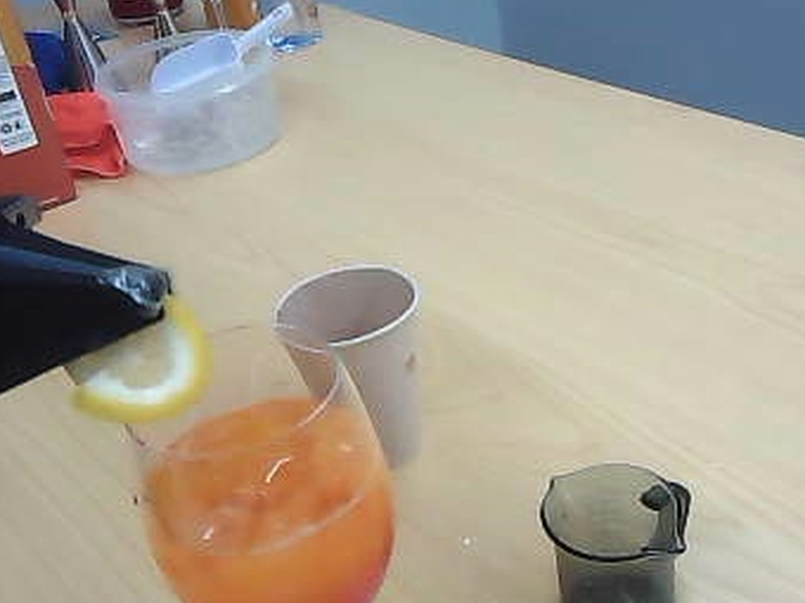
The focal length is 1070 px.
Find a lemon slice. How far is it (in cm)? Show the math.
Location: (145, 370)
Edges: (91, 414), (205, 333)
Apparent span = sqrt((205 - 91)^2 + (414 - 333)^2) = 140 px
Physical span: about 4.2 cm
Depth = focal length * physical span / apparent span = 1070 * 4.2 / 140 = 32.1 cm
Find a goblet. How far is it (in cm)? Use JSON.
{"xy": [268, 504], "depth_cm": 31.4}
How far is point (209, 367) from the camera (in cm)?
33.5
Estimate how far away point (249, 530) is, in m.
0.309
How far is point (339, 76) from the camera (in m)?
1.081
